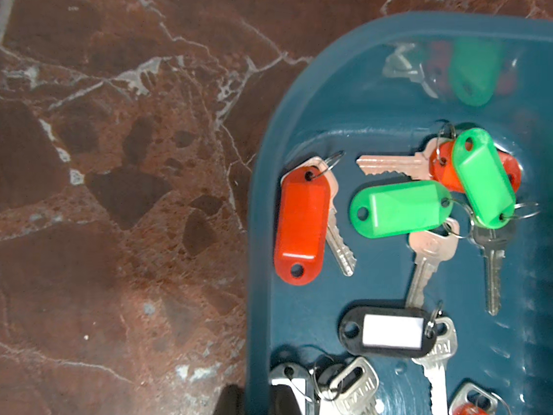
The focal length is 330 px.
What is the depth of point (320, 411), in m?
0.149
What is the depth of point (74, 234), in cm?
13.4
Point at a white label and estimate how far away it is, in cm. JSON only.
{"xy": [387, 330], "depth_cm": 15.2}
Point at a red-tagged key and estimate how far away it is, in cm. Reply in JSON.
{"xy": [303, 204], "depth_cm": 14.1}
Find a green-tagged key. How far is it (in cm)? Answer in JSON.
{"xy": [400, 208], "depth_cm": 14.8}
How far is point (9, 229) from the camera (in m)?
0.130
